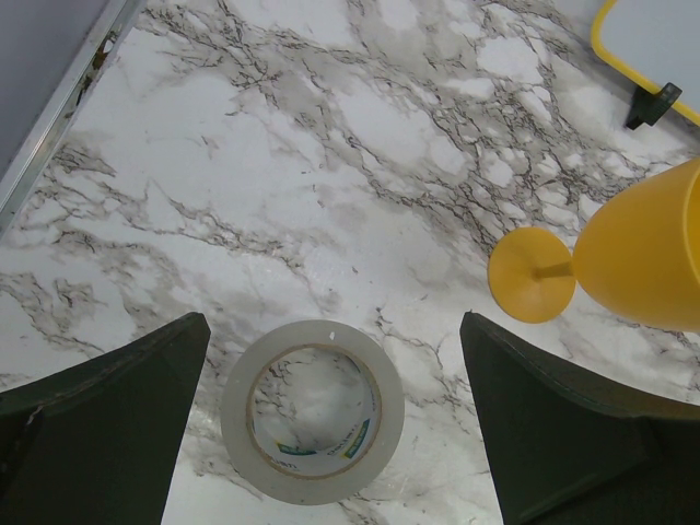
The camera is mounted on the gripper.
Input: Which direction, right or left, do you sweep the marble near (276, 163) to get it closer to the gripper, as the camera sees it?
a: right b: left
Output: a: right
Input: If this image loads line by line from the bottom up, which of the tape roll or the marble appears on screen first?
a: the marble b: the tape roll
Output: b: the tape roll
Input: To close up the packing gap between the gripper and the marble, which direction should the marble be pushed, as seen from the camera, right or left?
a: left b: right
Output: b: right
